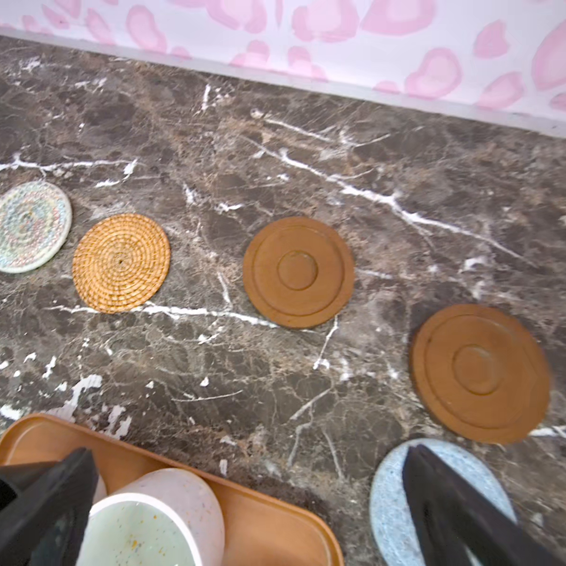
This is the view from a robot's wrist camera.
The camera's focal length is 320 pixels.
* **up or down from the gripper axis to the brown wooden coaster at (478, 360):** down
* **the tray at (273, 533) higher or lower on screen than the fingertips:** lower
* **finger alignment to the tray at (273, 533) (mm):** 23 right, 194 down
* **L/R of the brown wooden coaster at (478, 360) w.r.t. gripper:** right
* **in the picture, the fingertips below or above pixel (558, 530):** above
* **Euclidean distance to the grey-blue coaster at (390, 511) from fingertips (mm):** 226
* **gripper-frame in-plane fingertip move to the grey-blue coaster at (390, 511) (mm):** 114 right, 175 down
